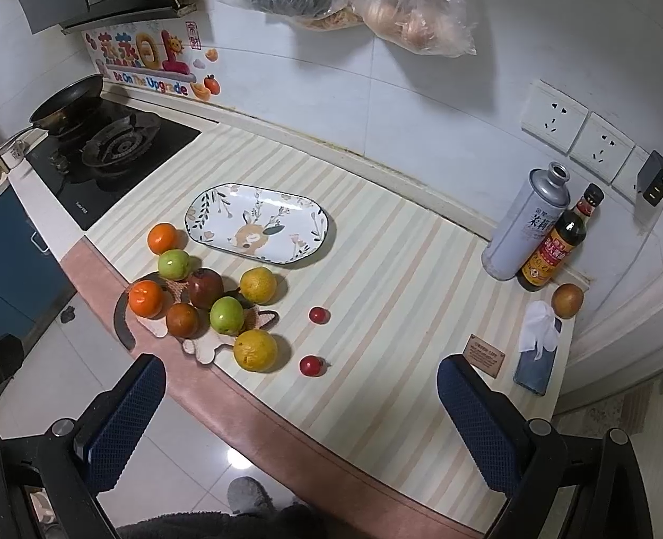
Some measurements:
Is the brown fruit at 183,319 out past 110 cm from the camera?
no
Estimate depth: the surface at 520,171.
47.6 cm
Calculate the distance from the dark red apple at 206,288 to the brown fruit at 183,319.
6.0 cm
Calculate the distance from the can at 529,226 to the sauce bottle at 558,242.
6.8 cm
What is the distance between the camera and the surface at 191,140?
76.4 cm
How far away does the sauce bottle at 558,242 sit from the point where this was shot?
44.8 cm
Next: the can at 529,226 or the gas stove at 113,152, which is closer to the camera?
the can
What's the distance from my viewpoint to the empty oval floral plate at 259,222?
61.5 cm
